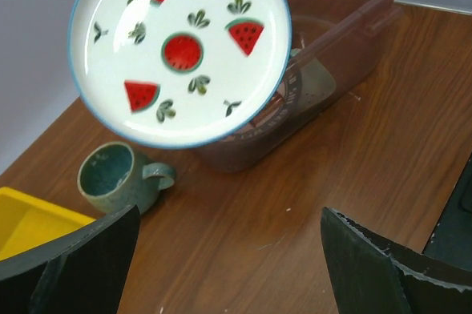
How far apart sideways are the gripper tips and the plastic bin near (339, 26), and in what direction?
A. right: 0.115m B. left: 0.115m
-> A
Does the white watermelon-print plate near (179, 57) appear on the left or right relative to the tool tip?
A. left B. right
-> A
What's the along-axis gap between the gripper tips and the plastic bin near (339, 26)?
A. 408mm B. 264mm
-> B
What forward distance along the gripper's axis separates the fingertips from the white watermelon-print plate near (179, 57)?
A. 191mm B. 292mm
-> A
